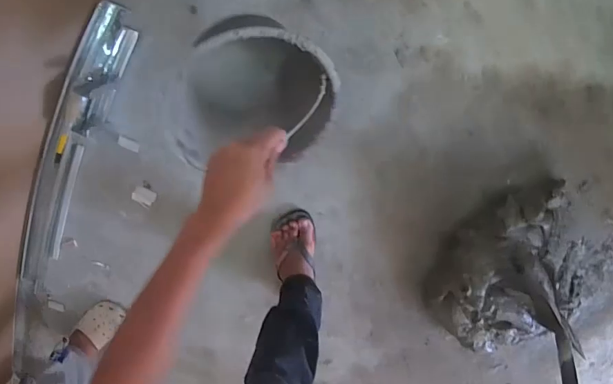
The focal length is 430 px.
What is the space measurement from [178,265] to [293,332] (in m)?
0.419

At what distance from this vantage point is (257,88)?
0.741 metres

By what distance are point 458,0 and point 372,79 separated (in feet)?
0.820

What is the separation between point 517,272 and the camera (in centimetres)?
89.4

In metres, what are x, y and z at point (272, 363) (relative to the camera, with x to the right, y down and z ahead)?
(-0.061, 0.276, 0.657)

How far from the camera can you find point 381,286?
101.3 centimetres

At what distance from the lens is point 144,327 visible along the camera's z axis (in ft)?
1.244

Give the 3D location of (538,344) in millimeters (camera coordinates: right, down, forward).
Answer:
(669, 424, 1040)

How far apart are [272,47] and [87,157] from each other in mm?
501

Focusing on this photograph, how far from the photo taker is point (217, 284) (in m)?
1.077

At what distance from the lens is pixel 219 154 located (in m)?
0.477

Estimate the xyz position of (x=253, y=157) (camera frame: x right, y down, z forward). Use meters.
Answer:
(-0.059, -0.040, 0.473)

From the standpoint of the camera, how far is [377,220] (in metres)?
0.949

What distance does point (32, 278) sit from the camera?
98.9cm

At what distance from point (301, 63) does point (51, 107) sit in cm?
58.1

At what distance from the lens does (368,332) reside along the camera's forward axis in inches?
41.35

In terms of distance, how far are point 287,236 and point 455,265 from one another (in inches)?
15.46
